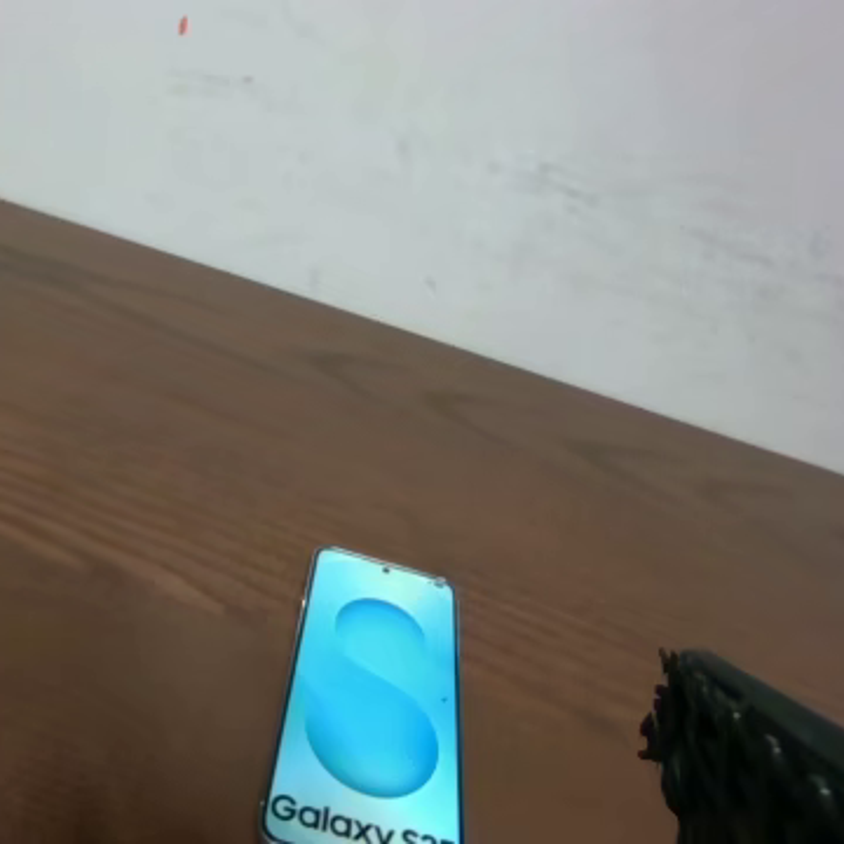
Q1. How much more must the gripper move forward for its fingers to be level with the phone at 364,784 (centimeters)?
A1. About 11.0 centimeters

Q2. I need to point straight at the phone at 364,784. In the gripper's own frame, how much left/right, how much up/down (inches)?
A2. 0.7 inches to the right; 6.1 inches down

